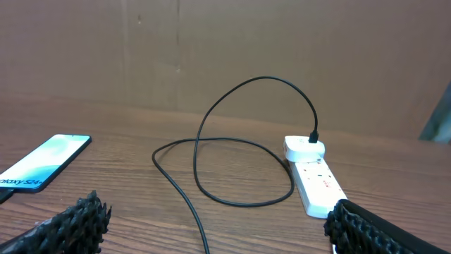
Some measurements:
Measured at the fingertips, my distance to the phone is forty centimetres.
